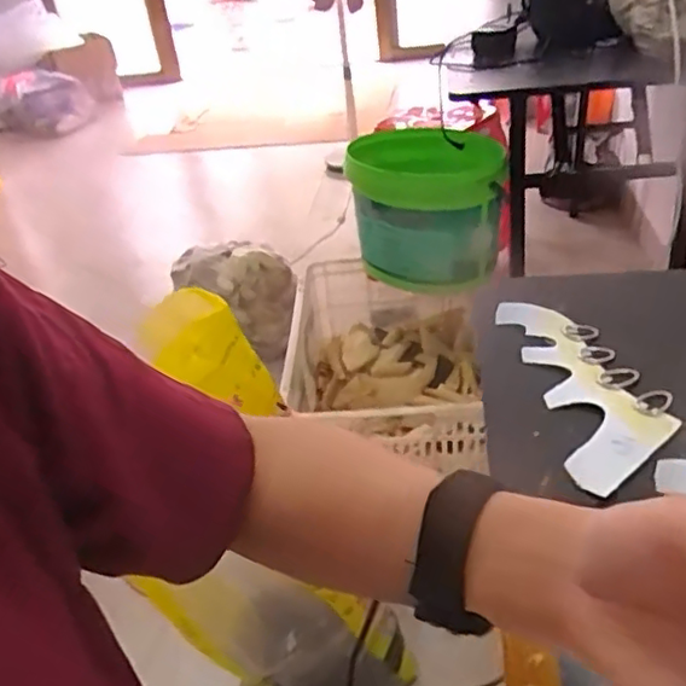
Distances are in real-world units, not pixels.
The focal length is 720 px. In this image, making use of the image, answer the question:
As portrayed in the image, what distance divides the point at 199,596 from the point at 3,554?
0.83 m

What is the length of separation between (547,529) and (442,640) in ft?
3.97

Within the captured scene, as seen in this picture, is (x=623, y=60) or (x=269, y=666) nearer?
(x=269, y=666)

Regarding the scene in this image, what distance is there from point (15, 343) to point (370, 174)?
1308mm

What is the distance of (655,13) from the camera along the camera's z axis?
51.06 inches

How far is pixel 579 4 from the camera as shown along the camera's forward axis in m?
1.52

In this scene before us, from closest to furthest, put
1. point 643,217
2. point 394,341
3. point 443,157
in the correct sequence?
point 443,157
point 394,341
point 643,217

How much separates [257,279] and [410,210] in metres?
0.54

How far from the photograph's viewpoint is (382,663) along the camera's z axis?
43.40 inches

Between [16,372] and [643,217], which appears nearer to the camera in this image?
[16,372]

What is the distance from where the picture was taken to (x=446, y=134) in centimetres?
164.0

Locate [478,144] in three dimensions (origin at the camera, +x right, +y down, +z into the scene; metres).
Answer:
(0.298, -0.436, 1.575)

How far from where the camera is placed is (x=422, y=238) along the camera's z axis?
1.46m

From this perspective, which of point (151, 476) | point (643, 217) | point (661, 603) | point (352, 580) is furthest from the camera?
point (643, 217)

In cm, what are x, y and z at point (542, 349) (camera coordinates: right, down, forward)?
(16.1, 0.5, 57.9)

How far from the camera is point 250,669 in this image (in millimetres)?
1023

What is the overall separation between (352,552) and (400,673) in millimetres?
846

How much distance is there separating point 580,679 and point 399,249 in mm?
1225

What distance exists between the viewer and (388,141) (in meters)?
1.66

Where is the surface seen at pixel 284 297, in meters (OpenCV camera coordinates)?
(-0.157, -0.121, 1.925)

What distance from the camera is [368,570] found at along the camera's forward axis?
1.154 feet

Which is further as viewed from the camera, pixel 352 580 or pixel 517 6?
pixel 517 6

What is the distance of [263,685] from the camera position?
3.519ft
